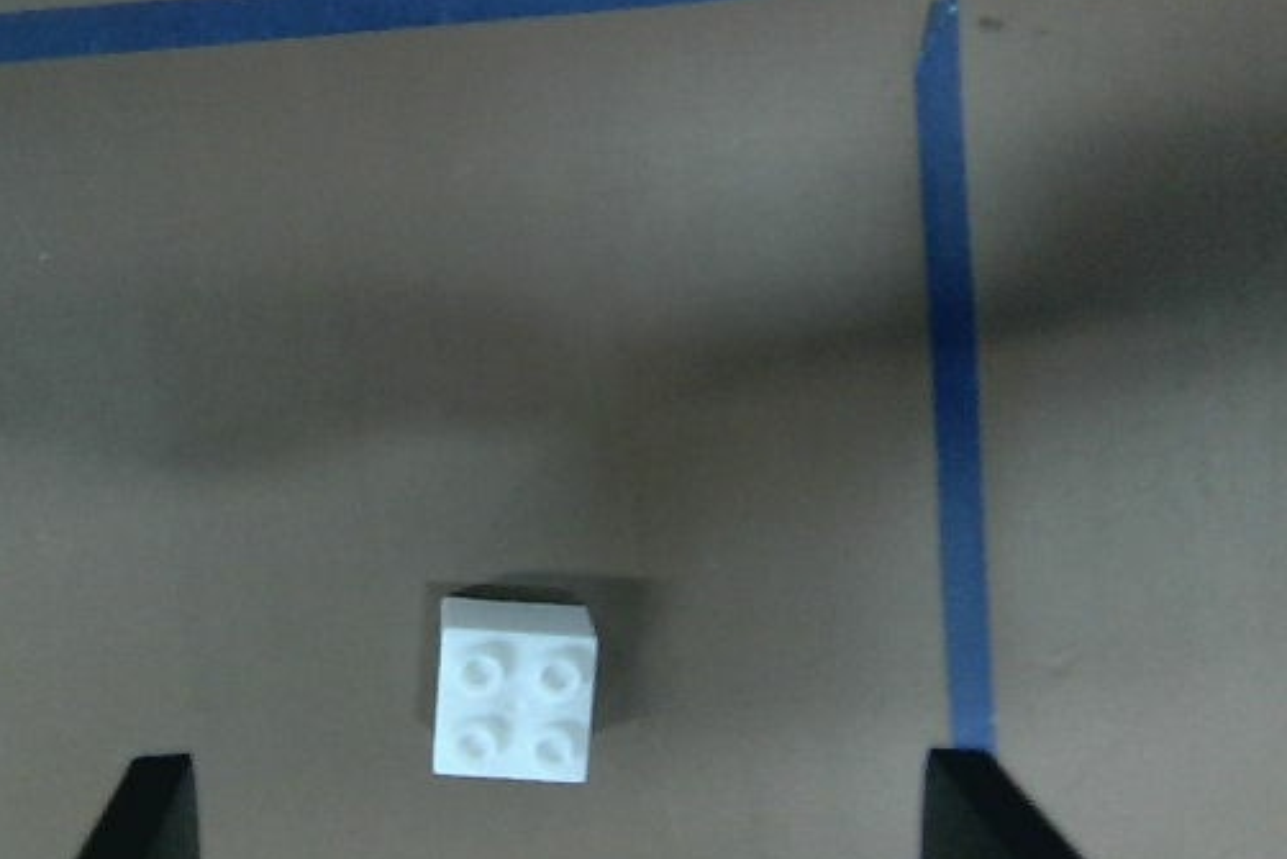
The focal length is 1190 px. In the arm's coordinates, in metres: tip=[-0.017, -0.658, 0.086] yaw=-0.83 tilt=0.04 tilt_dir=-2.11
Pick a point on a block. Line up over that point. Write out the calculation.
Block: at (514, 660)
Spot straight below the gripper: (528, 556)
Offset right in the picture ≈ -0.003 m
Offset up in the picture ≈ -0.017 m
Picture right, in the arm's axes = (cos(yaw), sin(yaw)) = (cos(-0.83), sin(-0.83)) = (0.675, -0.738)
Picture up, in the arm's axes = (-sin(yaw), cos(yaw)) = (0.738, 0.675)
Move = offset right × picture right + offset up × picture up = -0.003 × (0.675, -0.738) + (-0.017) × (0.738, 0.675) = (-0.015, -0.009) m
New position = tip + move = (-0.017, -0.658) + (-0.015, -0.009) = (-0.032, -0.667) m
Length of the move = √((-0.015)² + (-0.009)²) = 0.017 m
Lined up to begin with (within 0.02 m)? 0.017 < 0.02, so yes
